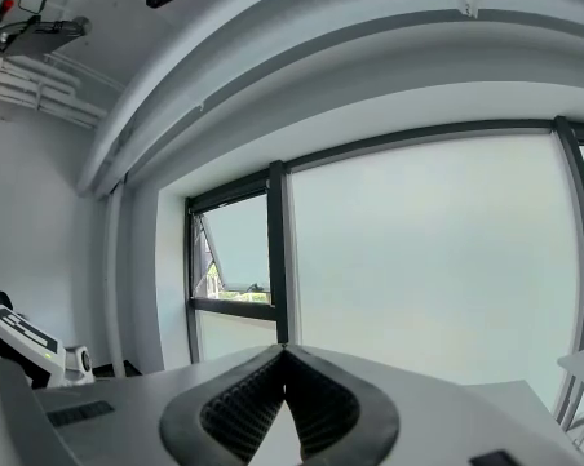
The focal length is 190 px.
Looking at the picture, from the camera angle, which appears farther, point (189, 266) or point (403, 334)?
point (189, 266)

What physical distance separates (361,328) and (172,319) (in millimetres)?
1314

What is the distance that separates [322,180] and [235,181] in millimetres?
599

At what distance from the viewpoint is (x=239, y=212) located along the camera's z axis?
4.510ft

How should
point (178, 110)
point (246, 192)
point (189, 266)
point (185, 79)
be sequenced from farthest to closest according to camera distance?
point (189, 266) > point (246, 192) > point (178, 110) > point (185, 79)

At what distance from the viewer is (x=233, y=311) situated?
1.178 meters

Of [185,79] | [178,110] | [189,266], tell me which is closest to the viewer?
[185,79]

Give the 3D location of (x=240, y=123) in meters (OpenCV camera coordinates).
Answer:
(-0.262, -0.583, 0.947)

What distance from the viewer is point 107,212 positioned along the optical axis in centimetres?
146.8

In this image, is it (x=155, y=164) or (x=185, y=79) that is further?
(x=155, y=164)

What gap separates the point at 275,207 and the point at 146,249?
3.667ft

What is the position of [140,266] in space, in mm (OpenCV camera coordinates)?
(-1282, 266, 1372)

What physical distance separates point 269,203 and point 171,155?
0.873m

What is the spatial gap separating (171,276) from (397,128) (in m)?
1.701

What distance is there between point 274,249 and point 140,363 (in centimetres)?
184.5

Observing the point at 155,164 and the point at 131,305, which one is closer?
the point at 155,164

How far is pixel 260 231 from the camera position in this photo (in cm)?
132.3

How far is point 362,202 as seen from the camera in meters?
0.957

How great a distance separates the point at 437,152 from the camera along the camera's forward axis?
80.8cm

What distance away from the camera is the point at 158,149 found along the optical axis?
3.897ft

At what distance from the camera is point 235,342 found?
1.211 m

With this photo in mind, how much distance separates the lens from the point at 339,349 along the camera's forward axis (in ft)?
2.995

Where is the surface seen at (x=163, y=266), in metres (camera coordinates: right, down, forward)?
(-0.948, 0.237, 1.262)
